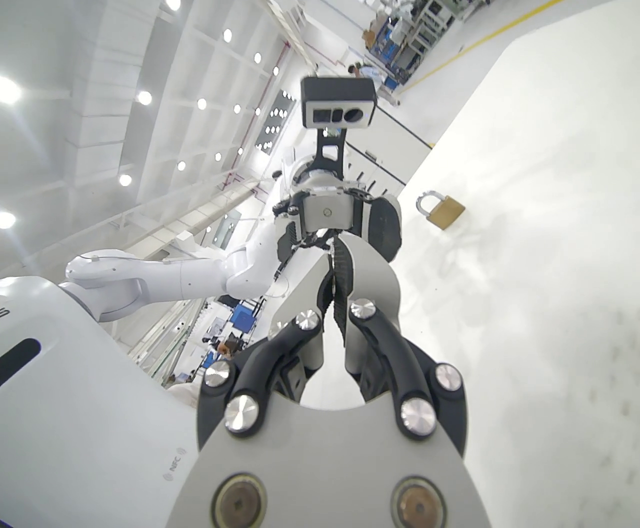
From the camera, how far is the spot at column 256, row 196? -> 5.988 meters
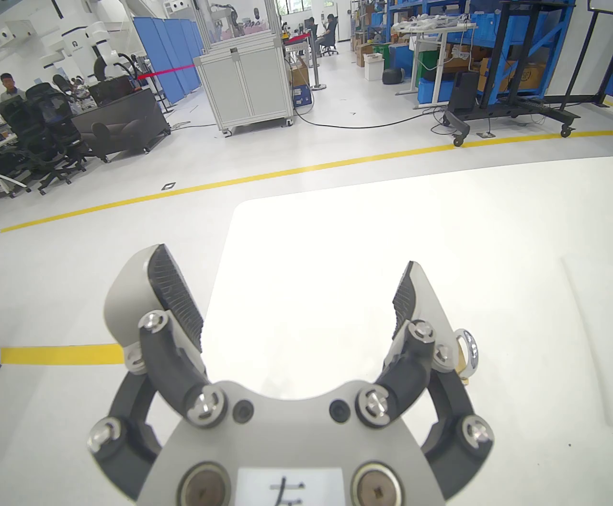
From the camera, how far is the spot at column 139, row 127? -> 2.911 meters
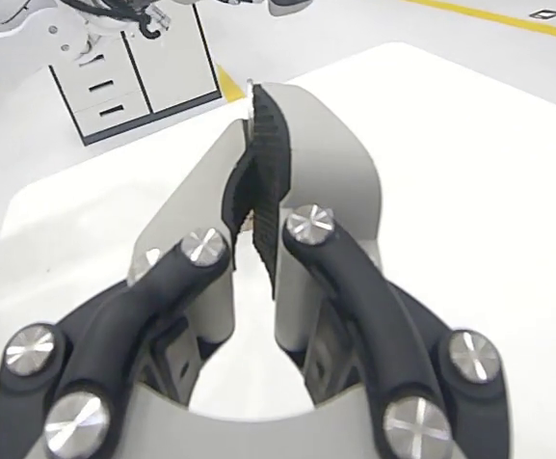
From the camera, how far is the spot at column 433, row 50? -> 2.210 meters
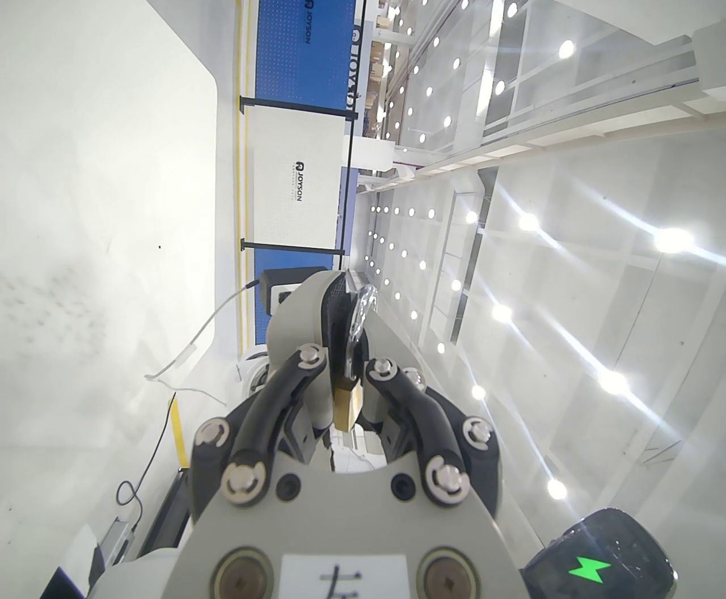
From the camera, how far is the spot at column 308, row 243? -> 3.007 meters
